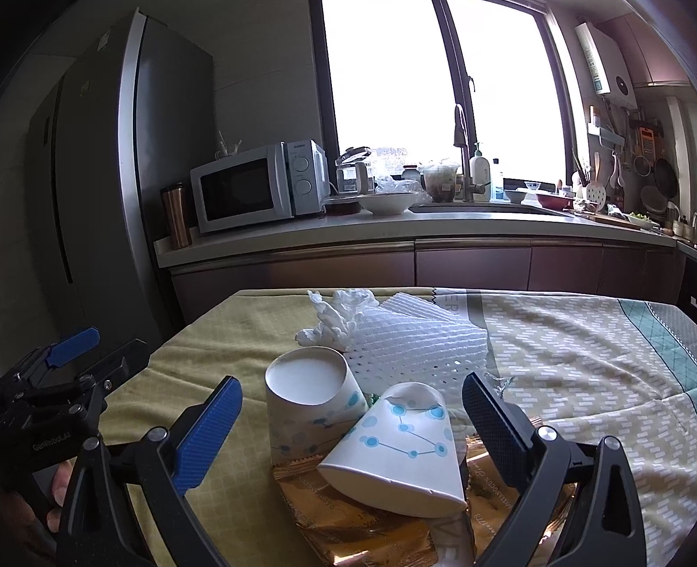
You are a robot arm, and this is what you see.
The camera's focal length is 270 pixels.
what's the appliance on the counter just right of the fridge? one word Microwave
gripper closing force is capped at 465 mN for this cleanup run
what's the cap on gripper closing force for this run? The closing force is capped at 465 mN.
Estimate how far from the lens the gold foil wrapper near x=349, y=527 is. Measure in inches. 4.4
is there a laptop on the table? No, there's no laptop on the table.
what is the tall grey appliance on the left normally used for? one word Refrigeration
